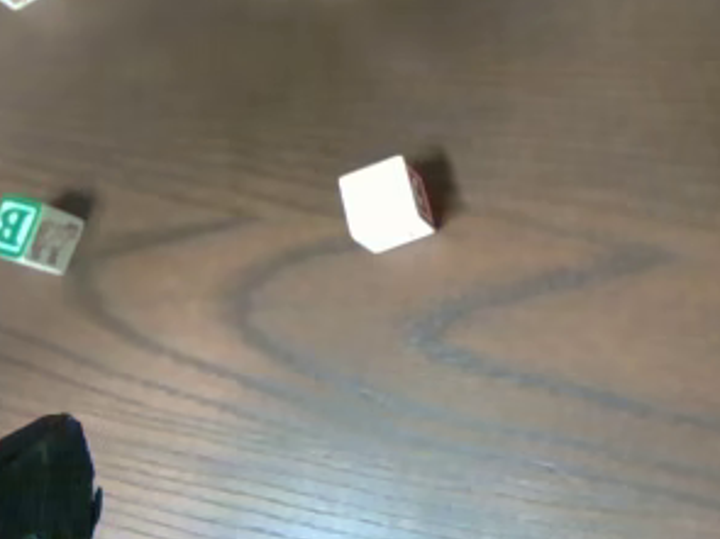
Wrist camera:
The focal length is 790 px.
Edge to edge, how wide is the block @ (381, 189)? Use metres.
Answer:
The block @ (381, 189): about 0.036 m.
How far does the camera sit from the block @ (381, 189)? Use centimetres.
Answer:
34.2 cm or so.
